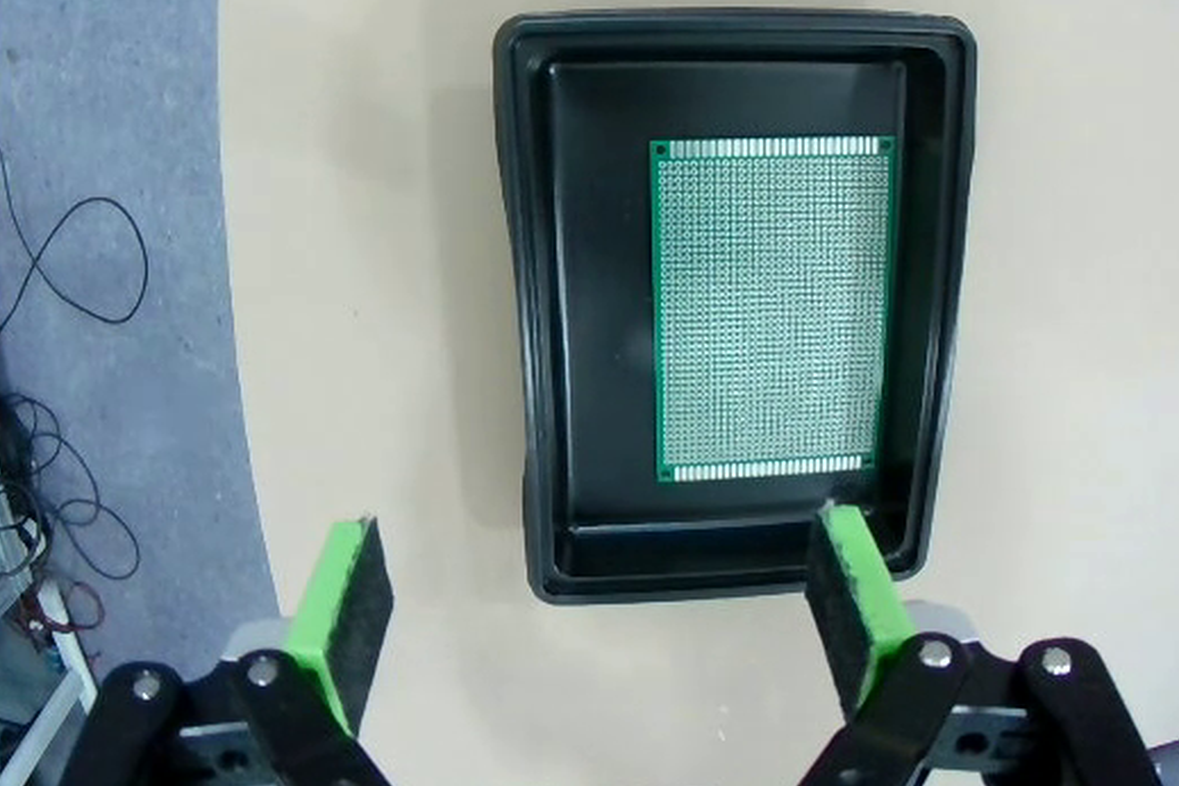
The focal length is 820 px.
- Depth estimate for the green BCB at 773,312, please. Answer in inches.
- 10.4 inches
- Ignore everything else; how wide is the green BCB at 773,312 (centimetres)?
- 7.9 centimetres
